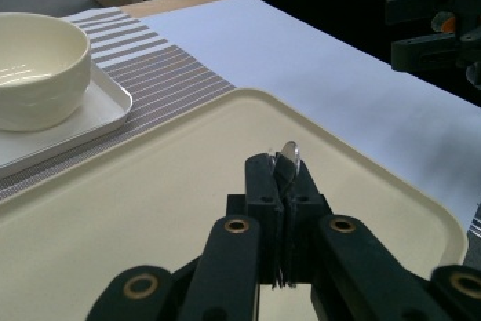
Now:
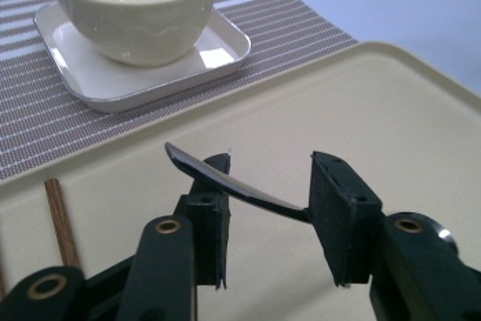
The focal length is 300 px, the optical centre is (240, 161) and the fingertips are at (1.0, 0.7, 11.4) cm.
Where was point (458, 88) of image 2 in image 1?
[309, 122]
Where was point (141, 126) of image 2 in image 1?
[25, 189]
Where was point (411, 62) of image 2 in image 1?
[275, 103]
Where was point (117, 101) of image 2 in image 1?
out of view
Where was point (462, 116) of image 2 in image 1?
[313, 144]
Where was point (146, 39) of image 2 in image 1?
[24, 110]
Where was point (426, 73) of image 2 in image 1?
[287, 111]
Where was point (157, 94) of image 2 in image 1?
[41, 157]
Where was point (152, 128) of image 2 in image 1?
[33, 191]
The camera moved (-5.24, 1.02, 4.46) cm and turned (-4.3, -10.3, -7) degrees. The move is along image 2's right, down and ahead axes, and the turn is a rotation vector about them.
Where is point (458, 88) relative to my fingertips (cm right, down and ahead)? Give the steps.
Match in image 1: (309, 122)
Lens distortion: small
With the camera's turn undone = (309, 122) rotated by (4.3, 10.3, 7) degrees = (376, 109)
Parallax in x = 376 − 458 = -82 px
Pixels from centre = 376 − 240 = 136 px
Depth = (focal length × move right − pixels from centre × move ahead) / parallax = (300 × (-5.24) − 136 × 4.46) / (-82) = (-1572 − 606.56) / (-82) = -2178.56 / (-82) = 26.6 cm
Right of the camera ≈ 19.5 cm
Down from the camera ≈ -6.5 cm
Offset = (right, down, depth) − fingertips = (19.5, -6.5, 26.6) − (1.0, 0.7, 11.4) = (18.5, -7.2, 15.2) cm
Is that point where the fingertips would close? no
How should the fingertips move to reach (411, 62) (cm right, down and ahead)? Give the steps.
Match in image 1: (275, 103)
Lens distortion: small
With the camera's turn undone = (275, 103) rotated by (4.3, 10.3, 7) degrees = (341, 85)
Parallax in x = 341 − 411 = -70 px
Pixels from centre = 341 − 240 = 101 px
Depth = (focal length × move right − pixels from centre × move ahead) / parallax = (300 × (-5.24) − 101 × 4.46) / (-70) = (-1572 − 450.46) / (-70) = -2022.46 / (-70) = 28.9 cm
Right of the camera = (x − centre x) × depth / focal length = (411 − 240) × 28.9 / 300 = 16.5 cm
Down from the camera = (y − centre y) × depth / focal length = (62 − 161) × 28.9 / 300 = -9.5 cm
Offset = (right, down, depth) − fingertips = (16.5, -9.5, 28.9) − (1.0, 0.7, 11.4) = (15.5, -10.2, 17.5) cm
Is that point where the fingertips would close? no
